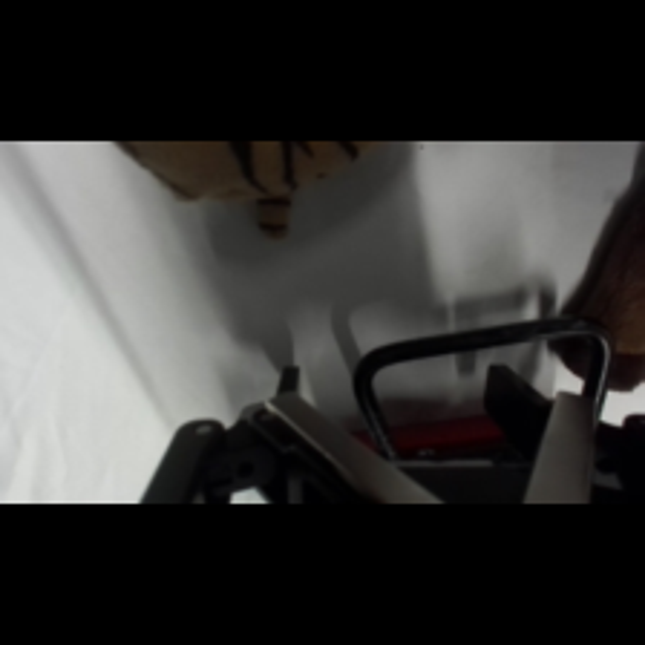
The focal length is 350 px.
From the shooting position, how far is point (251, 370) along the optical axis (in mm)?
173

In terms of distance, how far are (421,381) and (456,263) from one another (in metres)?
0.062

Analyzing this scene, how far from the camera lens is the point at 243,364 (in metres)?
0.172

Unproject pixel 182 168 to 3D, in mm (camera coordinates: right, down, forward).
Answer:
(-31, -34, 75)

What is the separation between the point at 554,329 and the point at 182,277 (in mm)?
156

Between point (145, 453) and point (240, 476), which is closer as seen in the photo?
point (240, 476)

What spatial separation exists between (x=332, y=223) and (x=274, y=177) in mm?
59

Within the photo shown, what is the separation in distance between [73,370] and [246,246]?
0.347 ft

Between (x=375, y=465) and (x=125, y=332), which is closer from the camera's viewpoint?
(x=375, y=465)

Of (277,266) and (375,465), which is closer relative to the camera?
(375,465)

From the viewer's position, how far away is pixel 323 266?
15.4 centimetres

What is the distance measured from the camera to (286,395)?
110 mm

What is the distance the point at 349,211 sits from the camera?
0.476ft

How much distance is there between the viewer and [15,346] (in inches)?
6.38

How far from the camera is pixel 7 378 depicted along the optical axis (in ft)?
0.552

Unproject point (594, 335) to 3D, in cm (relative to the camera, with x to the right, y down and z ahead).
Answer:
(10.8, 0.3, 13.9)

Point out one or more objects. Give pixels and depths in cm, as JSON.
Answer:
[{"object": "dark handle", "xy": [476, 338], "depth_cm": 13.8}]

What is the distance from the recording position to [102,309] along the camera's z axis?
0.515ft
